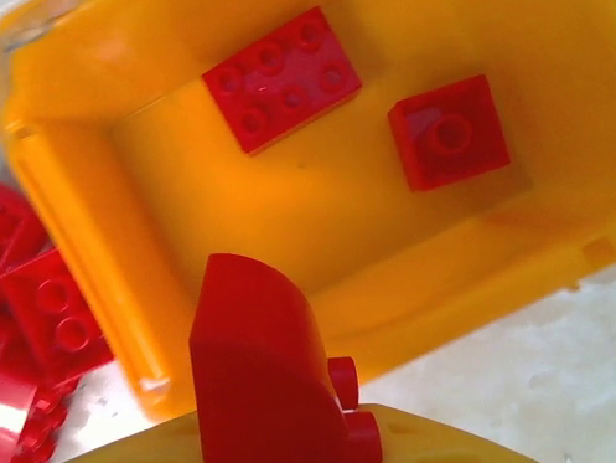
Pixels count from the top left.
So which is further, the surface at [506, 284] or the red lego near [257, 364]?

surface at [506, 284]

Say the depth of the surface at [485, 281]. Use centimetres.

12.1

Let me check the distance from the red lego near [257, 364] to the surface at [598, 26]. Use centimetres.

12.2

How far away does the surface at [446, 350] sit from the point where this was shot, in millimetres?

199

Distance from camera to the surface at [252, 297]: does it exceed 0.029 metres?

yep

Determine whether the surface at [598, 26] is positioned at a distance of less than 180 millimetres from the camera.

yep

